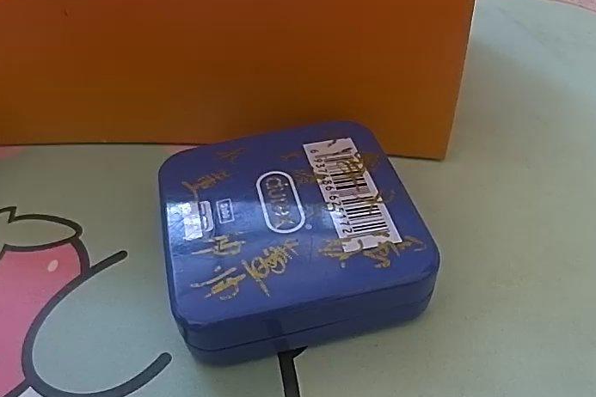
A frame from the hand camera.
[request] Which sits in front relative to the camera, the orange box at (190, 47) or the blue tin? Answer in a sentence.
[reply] In the depth comparison of the orange box at (190, 47) and the blue tin, the closer one is the blue tin.
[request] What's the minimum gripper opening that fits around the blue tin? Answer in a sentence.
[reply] The width across the blue tin works out to 6.3 centimeters.
